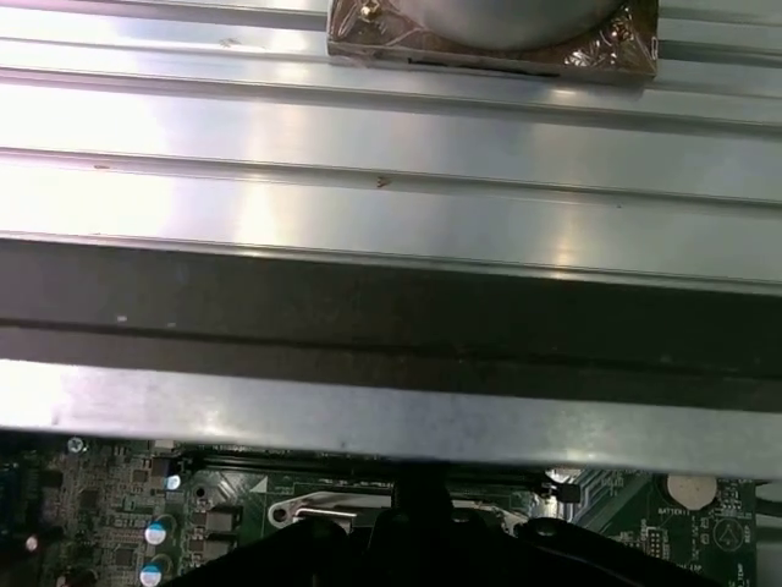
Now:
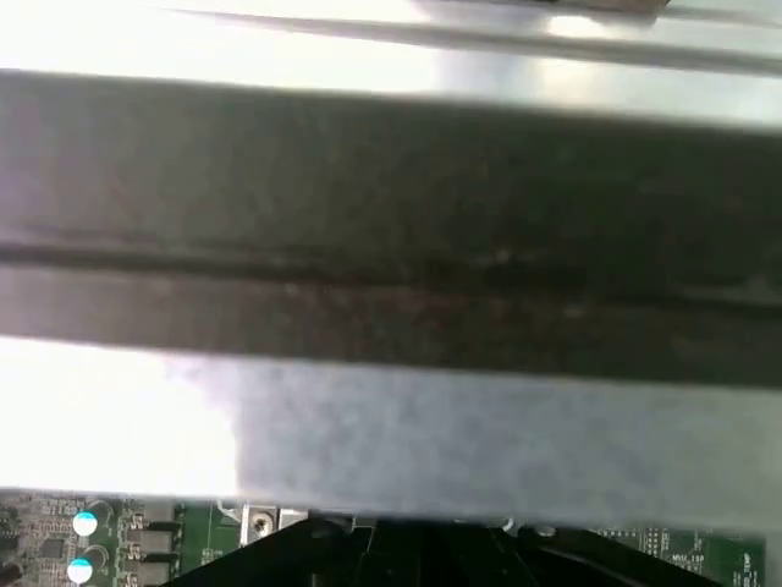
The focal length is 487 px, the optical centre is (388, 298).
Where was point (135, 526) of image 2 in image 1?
[195, 537]
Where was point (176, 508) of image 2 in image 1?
[233, 520]
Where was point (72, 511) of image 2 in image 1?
[141, 524]
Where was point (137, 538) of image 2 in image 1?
[198, 548]
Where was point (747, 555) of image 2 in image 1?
[740, 565]
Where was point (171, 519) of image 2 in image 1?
[229, 529]
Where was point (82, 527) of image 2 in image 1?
[153, 536]
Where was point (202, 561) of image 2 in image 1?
hidden
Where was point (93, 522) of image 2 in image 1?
[162, 532]
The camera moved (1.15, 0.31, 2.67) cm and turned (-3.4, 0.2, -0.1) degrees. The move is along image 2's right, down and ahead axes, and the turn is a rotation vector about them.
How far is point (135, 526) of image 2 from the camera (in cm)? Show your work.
Same point in image 1: (195, 537)
Lens distortion: small
Without the rotation = (195, 537) rotated by (3.4, -0.2, 0.1) degrees = (198, 502)
Parallax in x = 198 - 135 = 63 px
Pixels from centre = 198 - 388 = -190 px
Depth = (focal length * move right - pixels from centre * move ahead) / parallax = (487 * 1.15 - (-190) * 2.67) / 63 = (560.05 - (-507.3)) / 63 = 1067.35 / 63 = 16.9 cm
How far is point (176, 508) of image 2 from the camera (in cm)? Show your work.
Same point in image 1: (233, 520)
Lens distortion: small
Without the rotation = (233, 520) rotated by (3.4, -0.2, 0.1) degrees = (235, 486)
Parallax in x = 235 - 176 = 59 px
Pixels from centre = 235 - 388 = -153 px
Depth = (focal length * move right - pixels from centre * move ahead) / parallax = (487 * 1.15 - (-153) * 2.67) / 59 = (560.05 - (-408.51)) / 59 = 968.56 / 59 = 16.4 cm
